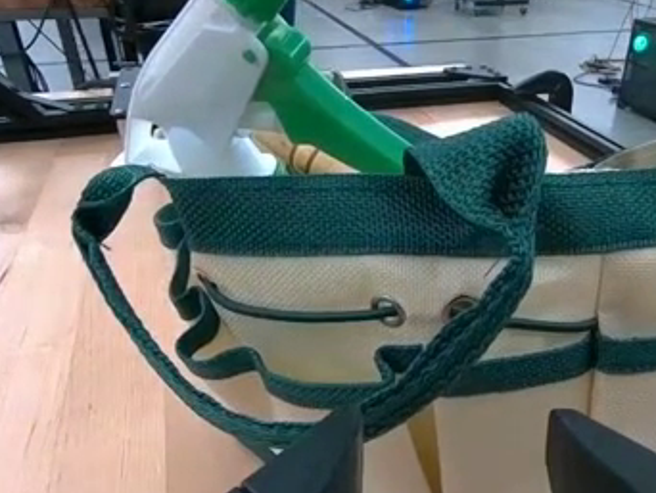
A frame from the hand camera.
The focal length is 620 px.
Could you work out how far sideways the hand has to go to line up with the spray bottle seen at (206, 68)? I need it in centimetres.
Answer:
left: 6.2 centimetres
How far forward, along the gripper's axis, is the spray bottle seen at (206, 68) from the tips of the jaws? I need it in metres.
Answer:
about 0.076 metres
